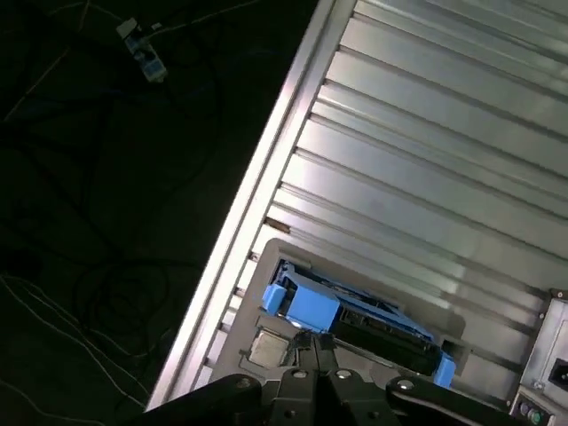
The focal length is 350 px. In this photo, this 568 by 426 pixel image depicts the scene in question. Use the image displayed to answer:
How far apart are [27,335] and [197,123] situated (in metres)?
0.944

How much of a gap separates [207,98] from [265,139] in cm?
93.3

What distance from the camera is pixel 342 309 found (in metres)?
0.207

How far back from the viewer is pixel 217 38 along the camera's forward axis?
121.1 cm

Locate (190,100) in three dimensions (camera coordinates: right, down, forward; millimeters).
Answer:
(-322, -402, 1204)

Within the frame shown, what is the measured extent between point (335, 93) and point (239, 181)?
0.852 m

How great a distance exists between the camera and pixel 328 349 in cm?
14.5

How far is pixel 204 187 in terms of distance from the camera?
1.195m

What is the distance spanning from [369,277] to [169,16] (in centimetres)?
123.3

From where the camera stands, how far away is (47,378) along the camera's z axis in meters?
1.203

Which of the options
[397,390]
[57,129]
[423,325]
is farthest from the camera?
[57,129]

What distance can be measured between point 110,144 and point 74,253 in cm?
39.5

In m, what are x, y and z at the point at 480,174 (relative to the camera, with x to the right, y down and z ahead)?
(0.205, -0.045, 0.362)

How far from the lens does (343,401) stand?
96 mm

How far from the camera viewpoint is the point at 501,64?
1.204 feet

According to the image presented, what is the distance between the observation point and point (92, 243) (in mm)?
1197

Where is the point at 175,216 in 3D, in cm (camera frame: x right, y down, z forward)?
(-36.9, -0.5, 119.4)

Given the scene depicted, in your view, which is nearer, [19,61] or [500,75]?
[500,75]

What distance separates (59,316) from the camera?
3.940ft

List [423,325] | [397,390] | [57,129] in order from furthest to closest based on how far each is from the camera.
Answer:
[57,129] > [423,325] > [397,390]

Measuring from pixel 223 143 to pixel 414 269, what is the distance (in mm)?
957

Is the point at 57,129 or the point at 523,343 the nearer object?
the point at 523,343

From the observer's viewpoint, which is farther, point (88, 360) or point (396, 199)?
point (88, 360)
